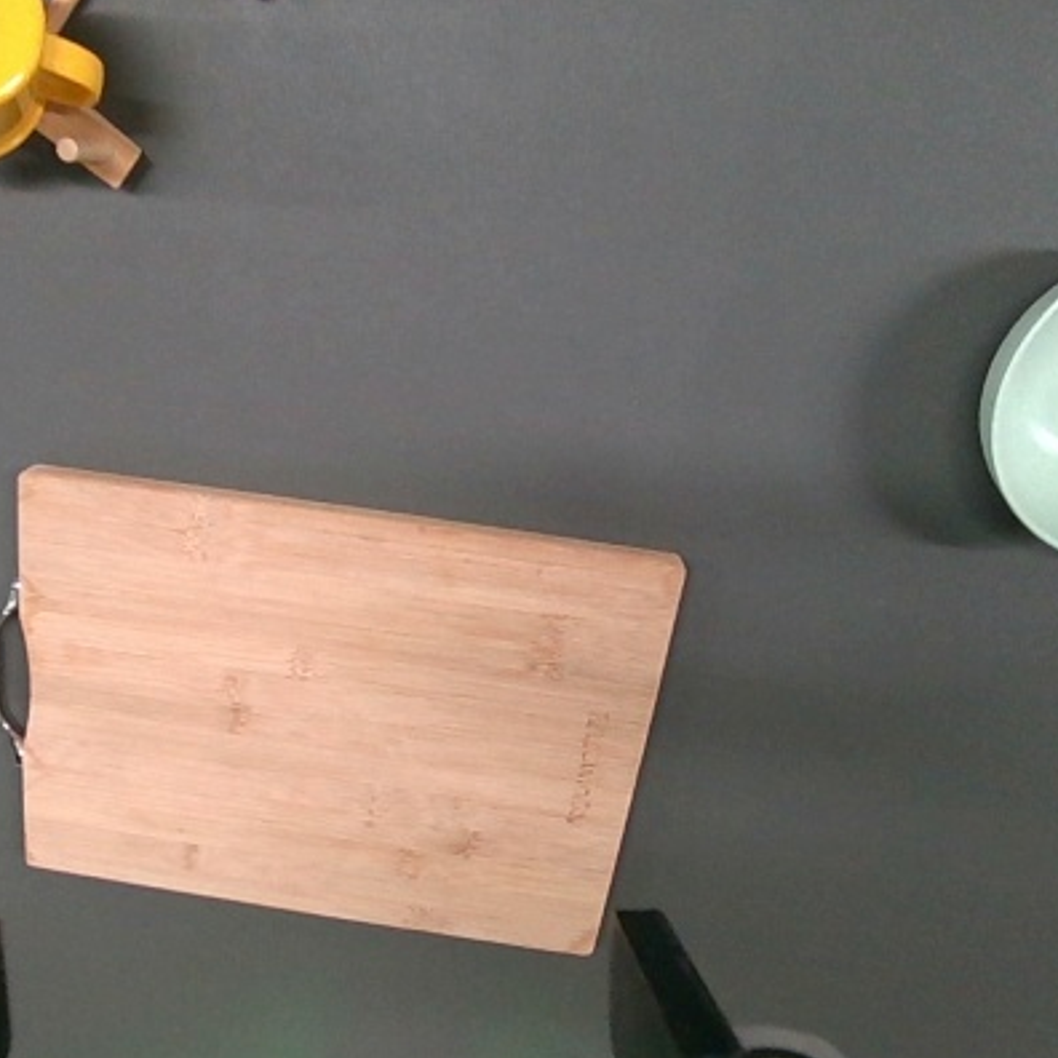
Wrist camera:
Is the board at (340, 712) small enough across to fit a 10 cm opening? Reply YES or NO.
NO
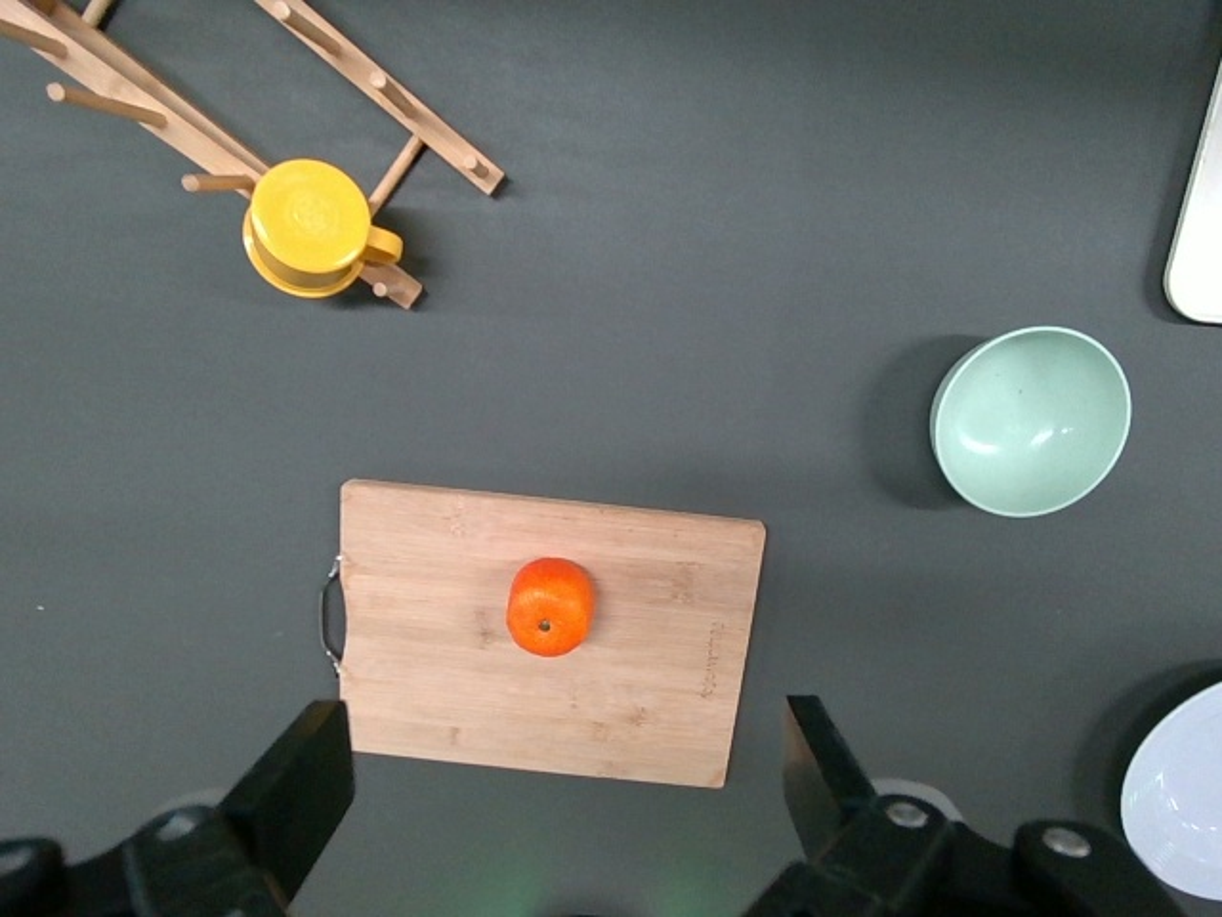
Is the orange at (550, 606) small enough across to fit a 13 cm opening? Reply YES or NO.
YES
